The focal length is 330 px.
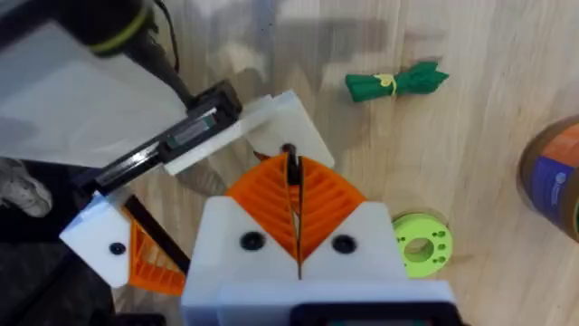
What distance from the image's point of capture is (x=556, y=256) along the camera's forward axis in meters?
0.455

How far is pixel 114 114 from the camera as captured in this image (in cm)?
14.4

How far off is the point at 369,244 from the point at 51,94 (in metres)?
0.133

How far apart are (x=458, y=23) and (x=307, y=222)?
306 millimetres

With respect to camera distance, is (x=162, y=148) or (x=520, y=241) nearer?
(x=162, y=148)

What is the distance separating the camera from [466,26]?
1.145 feet

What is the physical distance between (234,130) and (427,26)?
0.878 feet

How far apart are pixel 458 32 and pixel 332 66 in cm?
13.7

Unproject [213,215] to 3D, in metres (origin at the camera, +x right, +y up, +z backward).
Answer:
(-0.036, -0.026, -0.150)

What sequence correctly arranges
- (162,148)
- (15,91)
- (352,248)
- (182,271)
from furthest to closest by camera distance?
1. (182,271)
2. (162,148)
3. (352,248)
4. (15,91)

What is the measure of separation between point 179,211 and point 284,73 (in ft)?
0.706

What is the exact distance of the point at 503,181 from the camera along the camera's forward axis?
1.354 feet

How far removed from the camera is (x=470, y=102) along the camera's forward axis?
1.238 ft

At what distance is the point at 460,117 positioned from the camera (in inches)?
15.08

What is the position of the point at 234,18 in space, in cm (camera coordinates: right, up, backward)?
(-6.1, 14.4, -34.1)

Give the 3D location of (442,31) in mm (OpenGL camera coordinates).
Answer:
(158, 134, -350)

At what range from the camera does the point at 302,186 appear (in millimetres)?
173

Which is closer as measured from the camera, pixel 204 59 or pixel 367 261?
pixel 367 261

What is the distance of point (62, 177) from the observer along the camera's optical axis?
1367 millimetres

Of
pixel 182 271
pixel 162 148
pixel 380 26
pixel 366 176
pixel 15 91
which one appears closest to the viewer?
pixel 15 91

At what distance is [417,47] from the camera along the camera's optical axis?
355 mm

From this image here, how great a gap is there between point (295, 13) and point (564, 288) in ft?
1.742

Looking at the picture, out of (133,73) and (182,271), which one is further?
(182,271)
